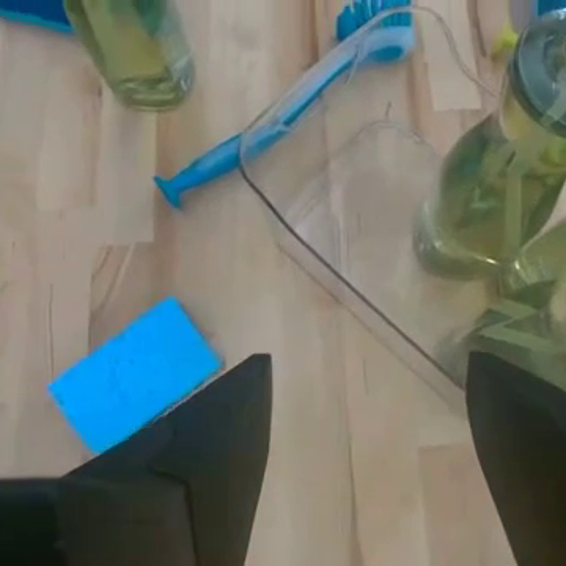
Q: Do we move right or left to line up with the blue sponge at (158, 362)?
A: Left.
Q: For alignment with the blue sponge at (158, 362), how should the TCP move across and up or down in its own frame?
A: 127 mm to the left; 116 mm down.
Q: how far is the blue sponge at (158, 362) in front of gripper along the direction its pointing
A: 214 mm.
